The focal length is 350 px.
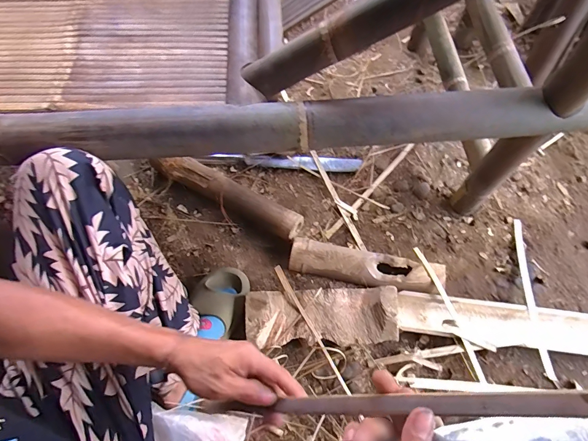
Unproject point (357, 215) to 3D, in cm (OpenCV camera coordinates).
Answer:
(14.9, -1.2, 81.1)

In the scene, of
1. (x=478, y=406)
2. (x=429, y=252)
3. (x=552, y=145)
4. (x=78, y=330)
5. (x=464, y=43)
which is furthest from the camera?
(x=464, y=43)

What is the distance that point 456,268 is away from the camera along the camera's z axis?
2.471ft

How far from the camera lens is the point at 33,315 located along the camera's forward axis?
336mm

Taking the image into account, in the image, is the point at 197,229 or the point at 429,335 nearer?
the point at 429,335

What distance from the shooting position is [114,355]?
360 mm

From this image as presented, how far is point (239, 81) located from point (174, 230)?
16.21 inches

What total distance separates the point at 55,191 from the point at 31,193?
0.094 ft

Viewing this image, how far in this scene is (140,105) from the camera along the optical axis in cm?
51.6

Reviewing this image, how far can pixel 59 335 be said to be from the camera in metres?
0.34

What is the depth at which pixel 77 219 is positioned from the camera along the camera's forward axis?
421 mm

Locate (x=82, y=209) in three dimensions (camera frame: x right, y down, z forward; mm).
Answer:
(-258, -14, 426)

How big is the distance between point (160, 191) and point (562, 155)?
989mm

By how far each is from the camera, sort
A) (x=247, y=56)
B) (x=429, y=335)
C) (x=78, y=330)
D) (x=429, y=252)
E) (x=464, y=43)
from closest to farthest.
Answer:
(x=78, y=330), (x=247, y=56), (x=429, y=335), (x=429, y=252), (x=464, y=43)

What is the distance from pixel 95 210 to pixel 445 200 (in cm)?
70.8

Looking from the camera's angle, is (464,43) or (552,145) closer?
(552,145)

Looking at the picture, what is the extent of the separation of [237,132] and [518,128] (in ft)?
1.32

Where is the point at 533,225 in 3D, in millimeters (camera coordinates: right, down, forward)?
(543, 10, 791)

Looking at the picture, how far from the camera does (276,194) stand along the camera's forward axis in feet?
2.75

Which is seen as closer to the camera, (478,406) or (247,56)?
(478,406)

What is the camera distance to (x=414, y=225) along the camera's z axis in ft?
2.61

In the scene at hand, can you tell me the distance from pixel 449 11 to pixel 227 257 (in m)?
0.98

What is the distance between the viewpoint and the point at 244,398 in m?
0.36
